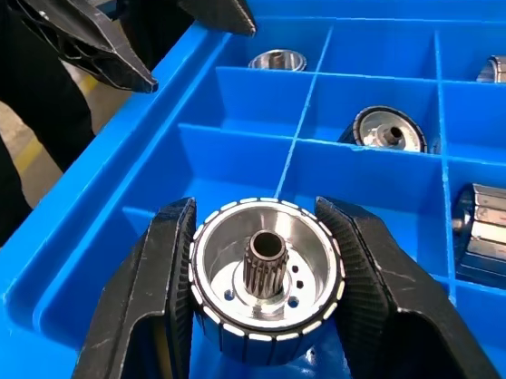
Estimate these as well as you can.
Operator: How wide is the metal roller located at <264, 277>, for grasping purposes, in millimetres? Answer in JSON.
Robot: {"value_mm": 33}
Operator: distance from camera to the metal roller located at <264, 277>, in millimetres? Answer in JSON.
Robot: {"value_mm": 75}
